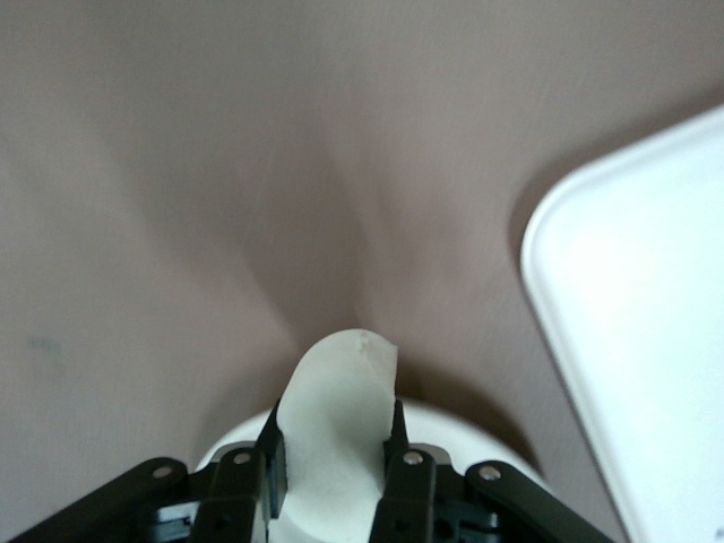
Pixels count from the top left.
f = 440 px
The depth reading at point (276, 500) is 126 mm.
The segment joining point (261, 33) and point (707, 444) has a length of 251 mm.
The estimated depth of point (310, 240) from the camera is 193 mm.
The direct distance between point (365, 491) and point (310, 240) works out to 105 mm.
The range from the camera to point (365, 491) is 131 mm.
